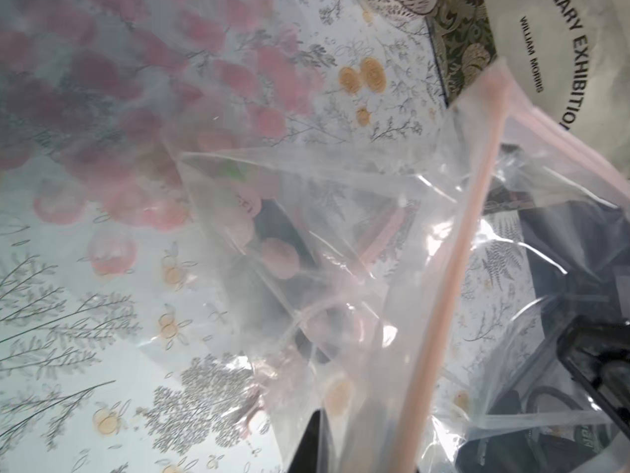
> What distance is the surface at 206,307 from the camera at?
Approximately 26.7 cm.
> Camera-to-surface at 167,62 range?
26.7 cm or so.
> Along the viewing direction, how far away is the surface at 75,304?
Depth: 22.6 cm.
